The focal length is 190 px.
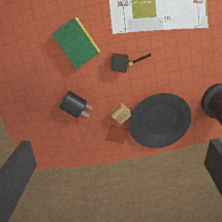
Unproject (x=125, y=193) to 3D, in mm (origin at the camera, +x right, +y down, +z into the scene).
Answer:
(126, 778, 1688)

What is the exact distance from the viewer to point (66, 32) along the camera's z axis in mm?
335

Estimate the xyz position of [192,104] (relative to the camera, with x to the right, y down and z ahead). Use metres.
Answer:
(0.198, -0.011, 0.438)

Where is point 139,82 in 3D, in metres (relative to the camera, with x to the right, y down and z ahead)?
(0.063, -0.063, 0.412)

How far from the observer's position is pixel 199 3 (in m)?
0.326

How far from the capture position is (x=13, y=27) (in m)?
0.355

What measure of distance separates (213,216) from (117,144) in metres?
2.414

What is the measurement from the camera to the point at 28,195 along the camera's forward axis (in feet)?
5.815

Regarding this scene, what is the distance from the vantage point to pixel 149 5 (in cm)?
33.4

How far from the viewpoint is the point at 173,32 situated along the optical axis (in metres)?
0.359

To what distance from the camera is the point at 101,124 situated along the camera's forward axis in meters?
0.464

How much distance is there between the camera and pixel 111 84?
415 mm

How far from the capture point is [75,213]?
1.878 meters
